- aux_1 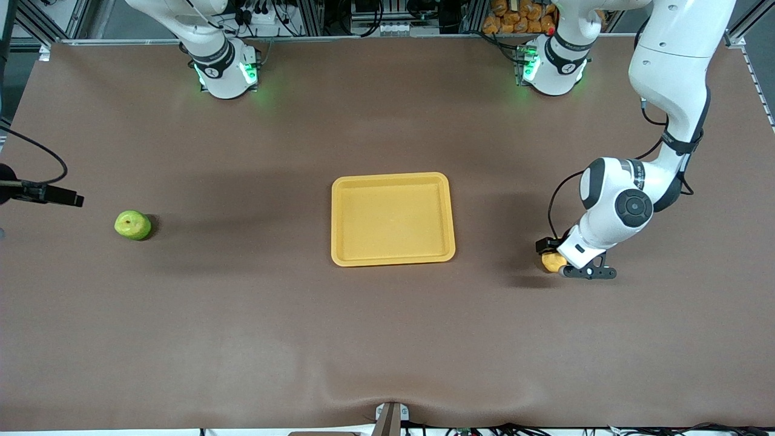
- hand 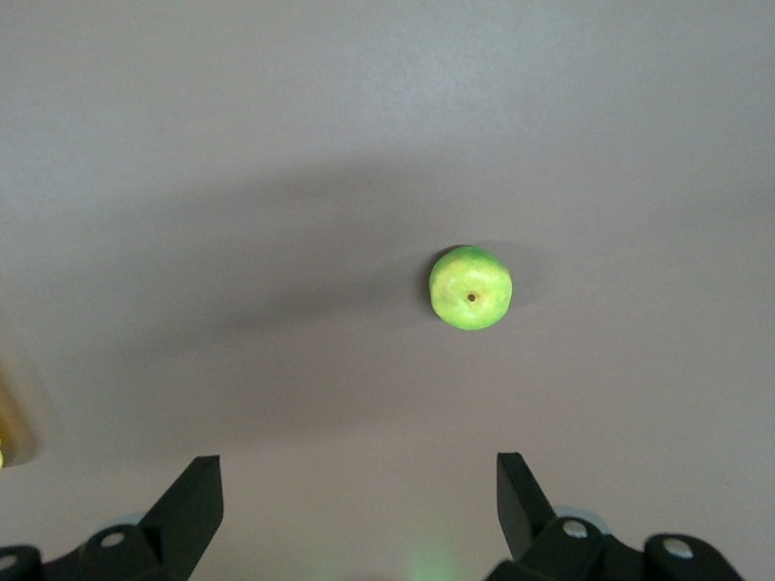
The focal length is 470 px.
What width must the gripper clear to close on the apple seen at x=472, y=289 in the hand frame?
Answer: 8.3 cm
